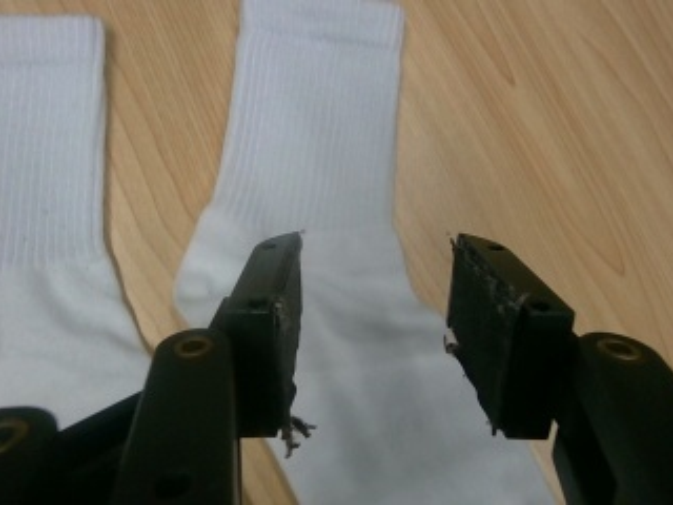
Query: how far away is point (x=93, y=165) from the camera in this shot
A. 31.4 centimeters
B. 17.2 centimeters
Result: B
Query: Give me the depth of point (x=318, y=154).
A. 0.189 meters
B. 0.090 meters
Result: A
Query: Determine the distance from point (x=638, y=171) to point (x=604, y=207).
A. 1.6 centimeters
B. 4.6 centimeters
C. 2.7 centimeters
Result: C
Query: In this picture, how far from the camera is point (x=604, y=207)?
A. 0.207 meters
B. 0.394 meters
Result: A
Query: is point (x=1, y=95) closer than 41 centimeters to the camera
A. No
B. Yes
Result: B
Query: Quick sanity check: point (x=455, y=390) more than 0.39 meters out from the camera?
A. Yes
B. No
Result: B
